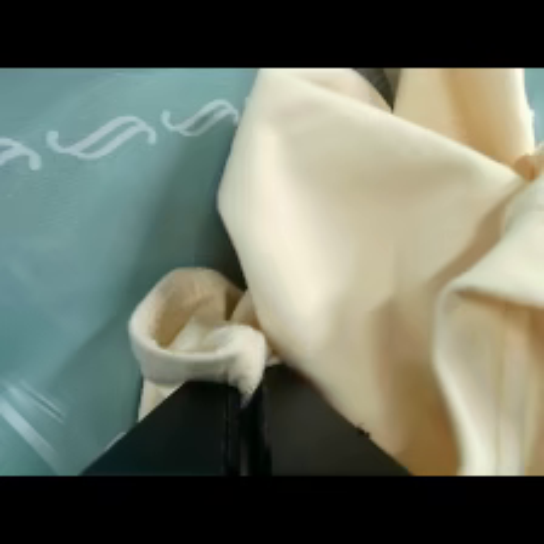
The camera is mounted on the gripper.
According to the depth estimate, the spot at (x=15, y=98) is 12.6 cm from the camera.
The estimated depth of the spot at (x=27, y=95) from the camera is 12.8 cm.
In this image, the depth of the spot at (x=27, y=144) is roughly 13.0 cm.
